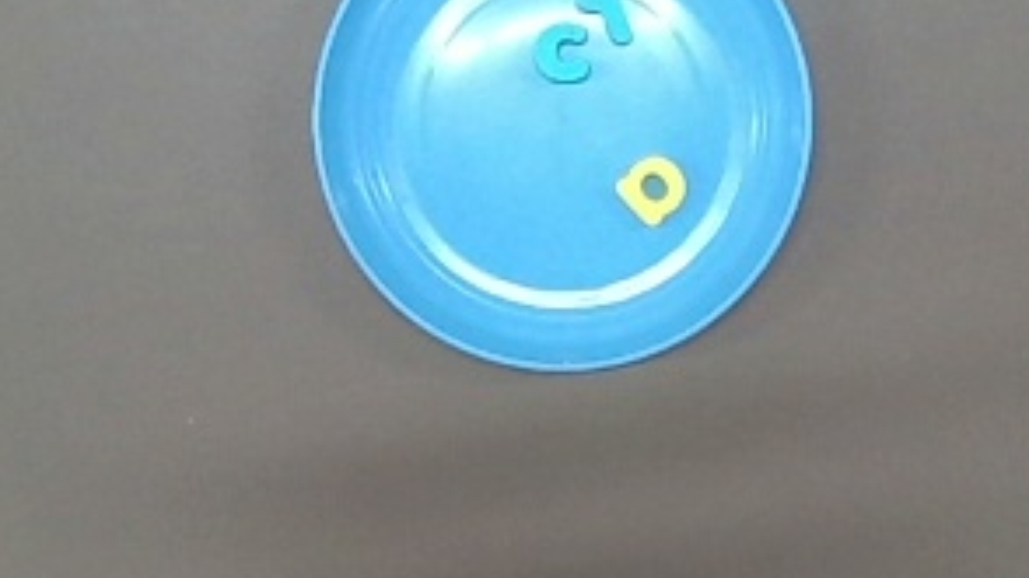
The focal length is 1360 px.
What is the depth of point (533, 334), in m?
0.558
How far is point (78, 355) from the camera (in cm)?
57.2
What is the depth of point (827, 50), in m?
0.557
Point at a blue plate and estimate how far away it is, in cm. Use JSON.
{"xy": [561, 75], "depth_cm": 55.1}
